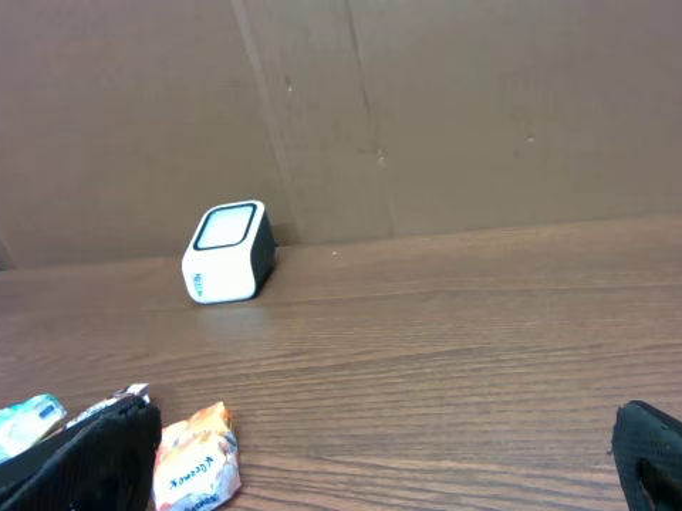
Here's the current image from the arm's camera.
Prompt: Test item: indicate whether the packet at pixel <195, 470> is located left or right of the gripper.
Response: left

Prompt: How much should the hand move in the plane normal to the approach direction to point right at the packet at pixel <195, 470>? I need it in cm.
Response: left by 13.0, down by 17.9

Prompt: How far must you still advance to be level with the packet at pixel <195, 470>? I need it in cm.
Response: 13.8

